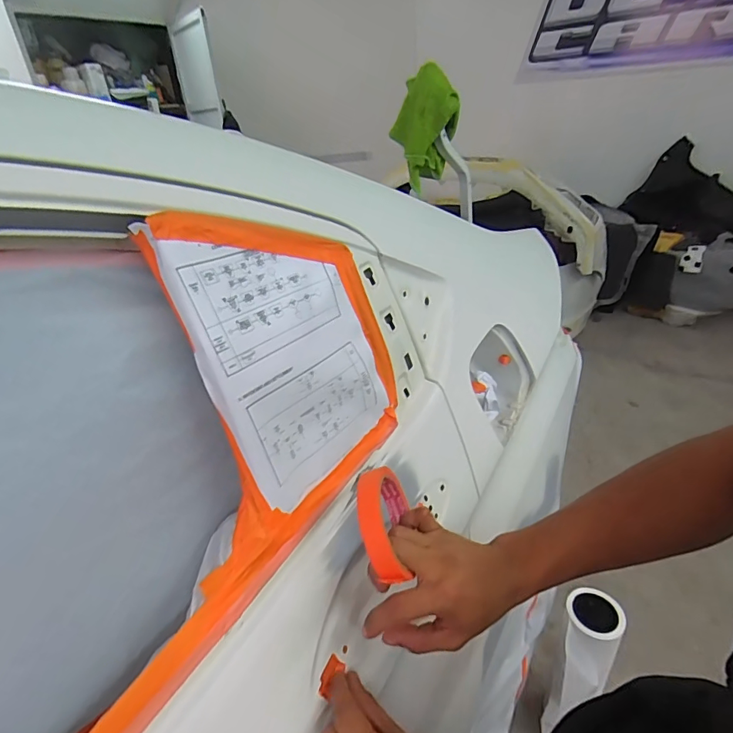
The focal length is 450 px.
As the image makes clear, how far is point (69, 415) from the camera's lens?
33.4 centimetres

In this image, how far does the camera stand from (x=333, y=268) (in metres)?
0.480

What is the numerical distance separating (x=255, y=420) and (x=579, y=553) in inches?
12.15

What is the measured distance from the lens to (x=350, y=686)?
1.239 feet

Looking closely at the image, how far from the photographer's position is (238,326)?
380mm

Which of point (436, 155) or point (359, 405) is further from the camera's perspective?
point (436, 155)

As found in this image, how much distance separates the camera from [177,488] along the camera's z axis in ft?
1.278

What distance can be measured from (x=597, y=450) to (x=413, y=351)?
6.238 feet

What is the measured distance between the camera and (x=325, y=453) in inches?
17.64

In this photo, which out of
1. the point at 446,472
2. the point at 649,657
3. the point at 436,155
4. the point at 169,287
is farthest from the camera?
the point at 649,657

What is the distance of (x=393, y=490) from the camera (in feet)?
1.413

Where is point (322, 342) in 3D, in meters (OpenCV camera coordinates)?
(-0.044, -0.024, 0.454)

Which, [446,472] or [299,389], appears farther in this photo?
[446,472]

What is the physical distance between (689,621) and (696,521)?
1.400 metres

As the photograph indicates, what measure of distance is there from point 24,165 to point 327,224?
0.264m

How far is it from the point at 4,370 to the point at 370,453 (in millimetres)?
325

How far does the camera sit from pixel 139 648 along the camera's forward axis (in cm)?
38.6

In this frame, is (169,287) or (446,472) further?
(446,472)

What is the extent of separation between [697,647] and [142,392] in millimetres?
1779

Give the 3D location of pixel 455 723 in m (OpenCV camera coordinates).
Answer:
(0.146, 0.587, 0.745)

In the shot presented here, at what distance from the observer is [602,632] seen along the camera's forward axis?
91.0 centimetres

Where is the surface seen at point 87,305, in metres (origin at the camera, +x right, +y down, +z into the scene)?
(-0.212, -0.047, 0.343)

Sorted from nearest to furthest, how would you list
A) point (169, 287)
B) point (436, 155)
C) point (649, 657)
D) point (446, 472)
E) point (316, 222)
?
point (169, 287) < point (316, 222) < point (446, 472) < point (436, 155) < point (649, 657)
